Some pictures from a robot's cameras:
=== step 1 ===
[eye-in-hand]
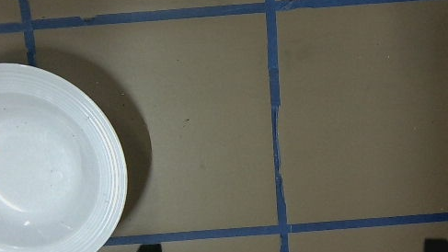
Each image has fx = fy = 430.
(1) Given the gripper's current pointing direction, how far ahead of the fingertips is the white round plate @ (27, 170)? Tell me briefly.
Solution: 28.4 cm along the approach axis.
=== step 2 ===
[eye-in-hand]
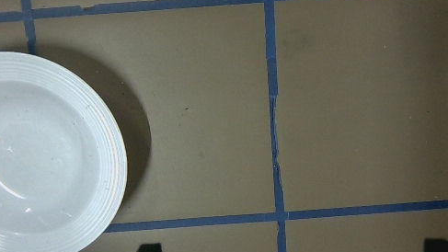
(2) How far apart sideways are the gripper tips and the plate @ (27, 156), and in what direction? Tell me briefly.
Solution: From here, 25.9 cm to the left.
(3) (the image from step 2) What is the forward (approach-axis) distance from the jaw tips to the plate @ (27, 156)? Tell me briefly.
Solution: Close to 29.0 cm.
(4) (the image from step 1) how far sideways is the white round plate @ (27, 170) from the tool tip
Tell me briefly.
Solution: Roughly 25.6 cm to the left.
